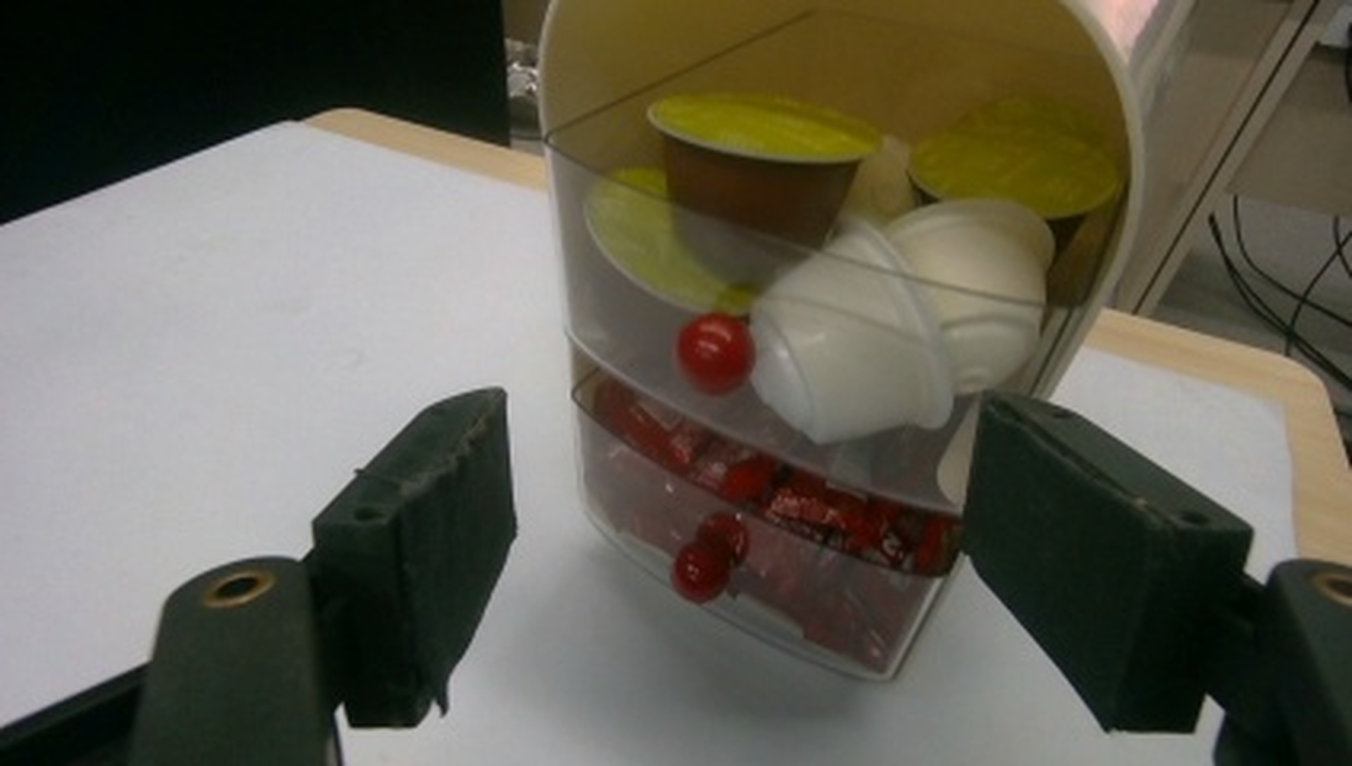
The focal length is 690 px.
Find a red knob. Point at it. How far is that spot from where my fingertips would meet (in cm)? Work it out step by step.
Where the fingertips would meet: at (729, 436), depth ≈ 11.2 cm
Red knob: at (715, 352), depth ≈ 14.1 cm
Forward = object depth - fingertip depth = 14.1 - 11.2 = 2.9 cm
Right of the fingertips ≈ 0.0 cm
Down from the fingertips ≈ -1.5 cm
Total distance = sqrt(forward^2 + right^2 + down^2) = sqrt(2.9^2 + 0.0^2 + (-1.5)^2) = 3.3 cm
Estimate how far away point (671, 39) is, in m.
0.183
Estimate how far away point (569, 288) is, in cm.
18.7
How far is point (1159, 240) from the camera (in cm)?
143.5
